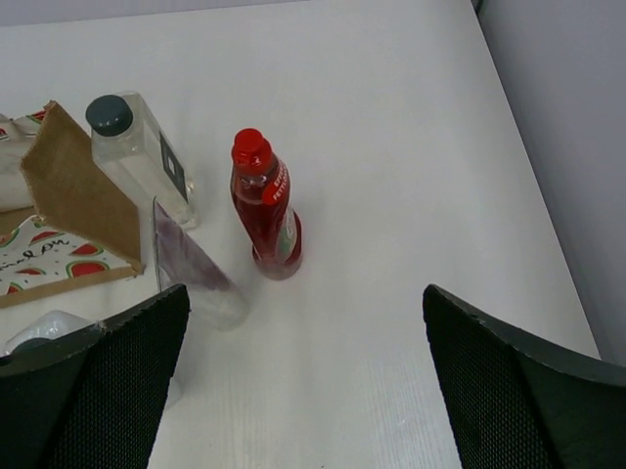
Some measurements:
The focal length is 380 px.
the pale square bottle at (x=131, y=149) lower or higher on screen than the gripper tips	higher
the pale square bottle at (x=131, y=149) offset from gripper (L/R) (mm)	151 to the left
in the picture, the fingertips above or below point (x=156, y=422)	above
